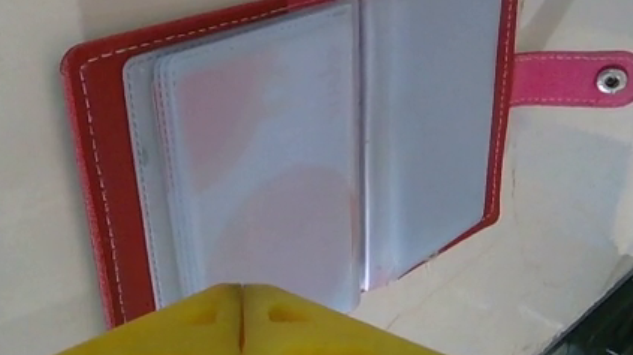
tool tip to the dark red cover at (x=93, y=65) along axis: 0.04 m
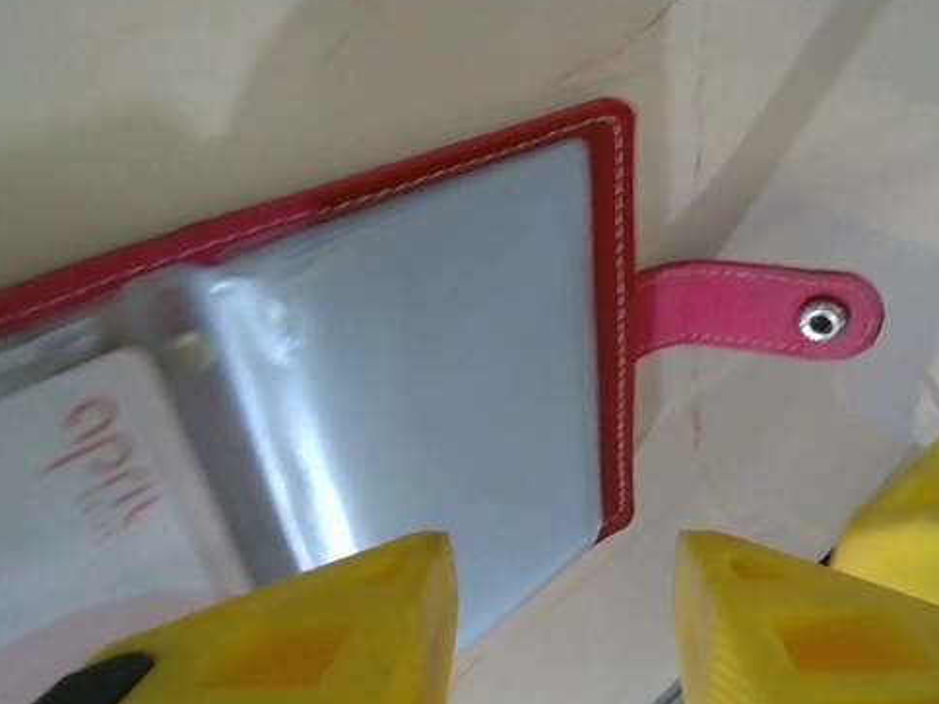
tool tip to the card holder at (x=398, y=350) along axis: 0.03 m
